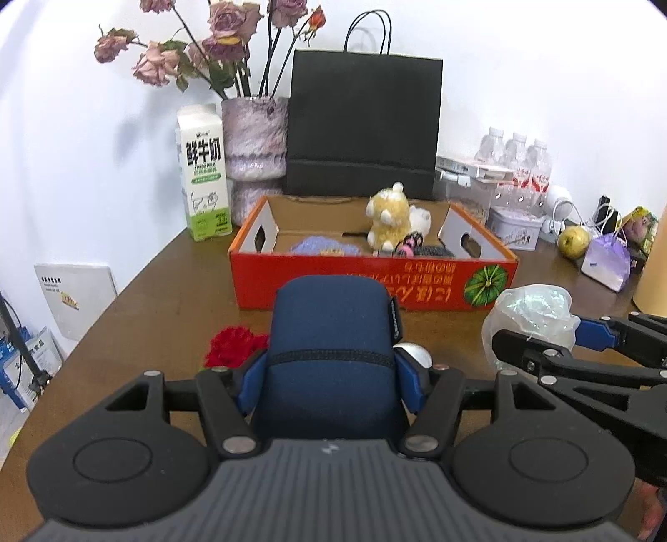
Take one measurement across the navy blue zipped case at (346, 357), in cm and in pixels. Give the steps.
Actual size ~ 5.7 cm
Endpoints: (266, 357), (394, 358)
Size in pixels = sqrt((394 - 266)**2 + (358 - 357)**2) = 128 px
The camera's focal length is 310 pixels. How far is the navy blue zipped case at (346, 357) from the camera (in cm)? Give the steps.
Depth = focal length * actual size / size in pixels = 310 * 5.7 / 128 = 13.8 cm
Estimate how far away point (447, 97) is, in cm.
52.6
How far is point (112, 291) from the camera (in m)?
0.765
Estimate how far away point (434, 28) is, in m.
0.450
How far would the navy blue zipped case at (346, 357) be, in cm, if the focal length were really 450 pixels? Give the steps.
Depth = focal length * actual size / size in pixels = 450 * 5.7 / 128 = 20.0 cm
